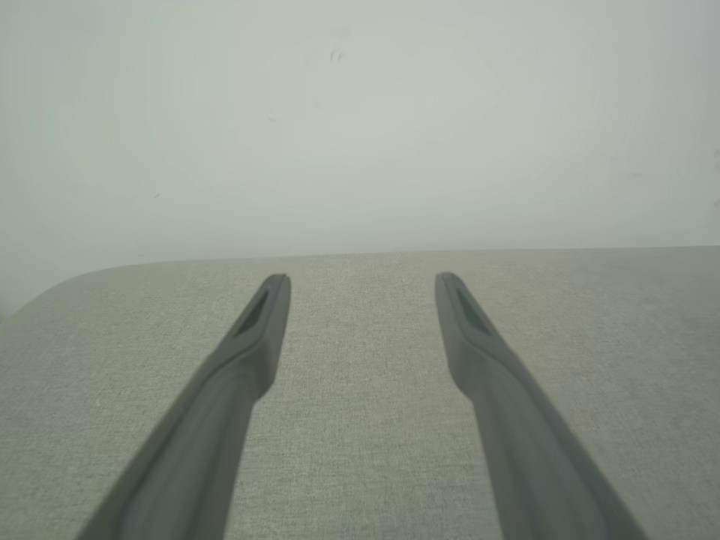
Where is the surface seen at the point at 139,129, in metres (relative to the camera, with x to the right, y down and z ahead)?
(-0.351, -0.224, 0.583)

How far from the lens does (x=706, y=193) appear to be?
65.7cm

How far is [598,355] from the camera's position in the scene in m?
0.306

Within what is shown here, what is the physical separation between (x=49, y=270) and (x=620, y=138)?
1.074 metres

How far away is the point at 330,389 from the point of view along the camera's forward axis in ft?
0.939

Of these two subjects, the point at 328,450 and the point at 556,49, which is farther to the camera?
the point at 556,49

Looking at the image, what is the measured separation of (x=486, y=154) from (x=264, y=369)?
0.623 m

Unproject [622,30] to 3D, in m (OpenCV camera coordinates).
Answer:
(0.412, -0.376, 0.530)

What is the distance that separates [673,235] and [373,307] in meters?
0.703

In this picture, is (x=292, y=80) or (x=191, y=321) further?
(x=292, y=80)

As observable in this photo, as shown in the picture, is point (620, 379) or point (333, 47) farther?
point (333, 47)

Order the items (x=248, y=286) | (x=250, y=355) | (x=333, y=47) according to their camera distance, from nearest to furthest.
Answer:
1. (x=250, y=355)
2. (x=248, y=286)
3. (x=333, y=47)

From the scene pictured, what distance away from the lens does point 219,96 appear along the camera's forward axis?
56.4 centimetres

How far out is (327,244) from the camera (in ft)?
2.233

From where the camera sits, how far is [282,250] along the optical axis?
68.0 cm

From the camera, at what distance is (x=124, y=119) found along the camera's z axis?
22.70 inches

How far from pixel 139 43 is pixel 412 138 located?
43.1 centimetres

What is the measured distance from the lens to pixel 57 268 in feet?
2.294

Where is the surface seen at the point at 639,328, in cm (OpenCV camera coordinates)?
(26.4, 5.6, 33.4)

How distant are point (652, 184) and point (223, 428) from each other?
83.4cm

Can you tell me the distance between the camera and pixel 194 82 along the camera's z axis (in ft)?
1.819

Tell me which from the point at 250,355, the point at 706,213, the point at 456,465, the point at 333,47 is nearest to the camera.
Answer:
the point at 250,355

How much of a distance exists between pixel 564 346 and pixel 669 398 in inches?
3.20
